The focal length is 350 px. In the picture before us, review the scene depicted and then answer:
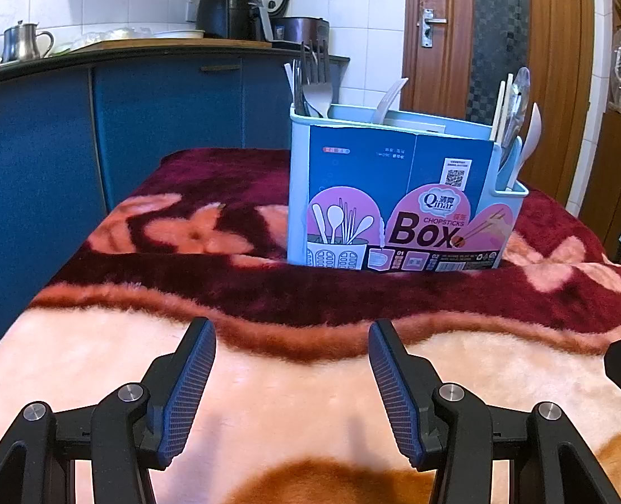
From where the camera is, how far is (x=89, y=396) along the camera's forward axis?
138 mm

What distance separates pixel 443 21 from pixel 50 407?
1613 millimetres

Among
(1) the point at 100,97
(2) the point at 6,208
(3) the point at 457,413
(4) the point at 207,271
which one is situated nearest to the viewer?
(3) the point at 457,413

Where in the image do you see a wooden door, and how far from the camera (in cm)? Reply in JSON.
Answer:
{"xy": [494, 19], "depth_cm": 106.0}

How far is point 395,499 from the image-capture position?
111 millimetres

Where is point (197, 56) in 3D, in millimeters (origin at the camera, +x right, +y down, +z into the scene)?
(-263, -455, 684)

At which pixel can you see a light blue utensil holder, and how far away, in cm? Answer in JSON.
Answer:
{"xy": [401, 194], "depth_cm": 21.7}

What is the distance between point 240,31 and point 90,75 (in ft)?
2.44

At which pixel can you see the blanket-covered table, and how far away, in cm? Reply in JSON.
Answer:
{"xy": [302, 390], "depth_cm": 16.1}

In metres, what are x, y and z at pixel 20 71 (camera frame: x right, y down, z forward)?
(-0.443, -0.271, 0.331)

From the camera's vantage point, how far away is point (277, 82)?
1033 mm

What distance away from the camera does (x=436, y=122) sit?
0.26m

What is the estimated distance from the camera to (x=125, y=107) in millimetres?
564

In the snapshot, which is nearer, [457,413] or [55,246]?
[457,413]

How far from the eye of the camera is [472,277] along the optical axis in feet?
0.82

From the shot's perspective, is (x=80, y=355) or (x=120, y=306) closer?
(x=80, y=355)

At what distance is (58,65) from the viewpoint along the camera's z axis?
391mm

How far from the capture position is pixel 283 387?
16.1 cm

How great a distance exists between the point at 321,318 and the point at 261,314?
3.6 centimetres

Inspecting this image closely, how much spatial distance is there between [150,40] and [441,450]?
0.75 meters
